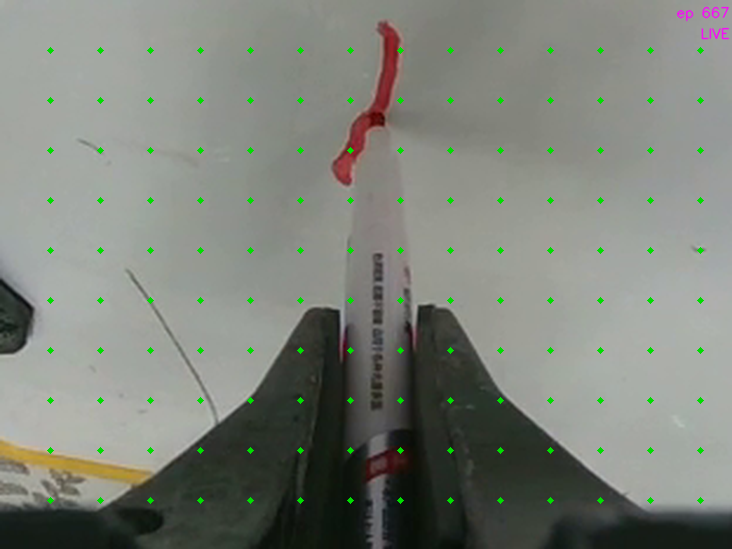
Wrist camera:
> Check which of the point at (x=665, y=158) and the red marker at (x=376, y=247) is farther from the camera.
the point at (x=665, y=158)
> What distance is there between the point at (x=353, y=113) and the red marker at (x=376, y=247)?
about 6 cm
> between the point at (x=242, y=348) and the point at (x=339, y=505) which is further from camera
the point at (x=242, y=348)
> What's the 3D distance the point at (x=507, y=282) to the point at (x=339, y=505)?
about 12 cm
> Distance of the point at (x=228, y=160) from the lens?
about 20 cm
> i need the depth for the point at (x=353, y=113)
about 19 cm
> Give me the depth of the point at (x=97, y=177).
about 21 cm
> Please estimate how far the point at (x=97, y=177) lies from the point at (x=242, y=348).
about 6 cm
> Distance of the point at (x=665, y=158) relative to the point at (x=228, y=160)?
about 8 cm
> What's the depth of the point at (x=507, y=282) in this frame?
about 22 cm
